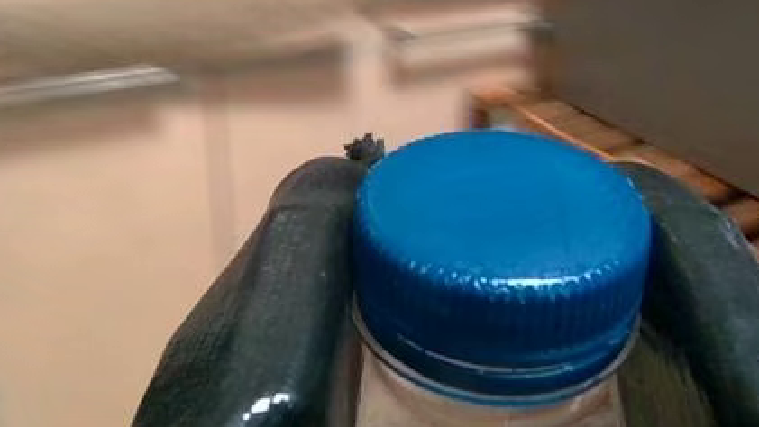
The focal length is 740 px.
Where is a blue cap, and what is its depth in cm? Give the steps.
Pixel: (505, 242)
Endpoints: (355, 245), (641, 281)
Apparent span = √((641 − 355)² + (281 − 245)²) = 288 px
Actual span ≈ 2.7 cm
Depth = focal length × actual span ÷ apparent span = 740 × 2.7 ÷ 288 = 6.9 cm
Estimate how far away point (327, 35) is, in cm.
65.9
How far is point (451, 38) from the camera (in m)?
0.765
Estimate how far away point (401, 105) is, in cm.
76.5
